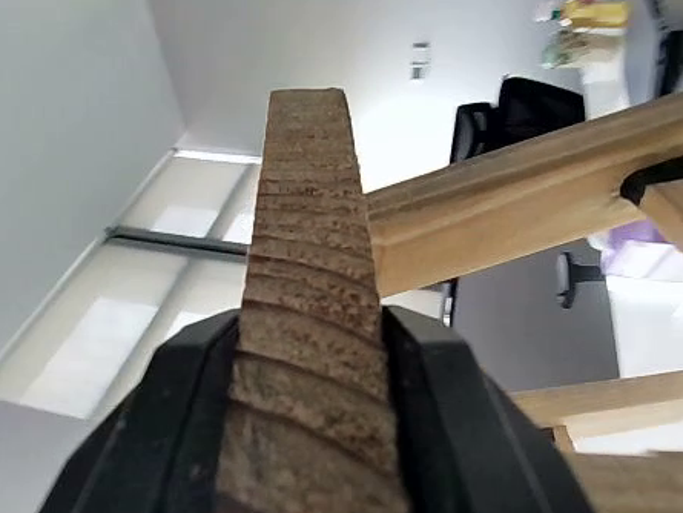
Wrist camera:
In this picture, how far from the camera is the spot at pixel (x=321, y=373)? 9.1 cm
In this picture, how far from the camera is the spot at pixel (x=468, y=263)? 17.4 cm
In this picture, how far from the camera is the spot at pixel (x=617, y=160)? 16.5 cm
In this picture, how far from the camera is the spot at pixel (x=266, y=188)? 14.2 cm
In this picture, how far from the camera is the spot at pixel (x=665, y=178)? 16.0 cm
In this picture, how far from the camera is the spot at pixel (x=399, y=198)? 15.9 cm
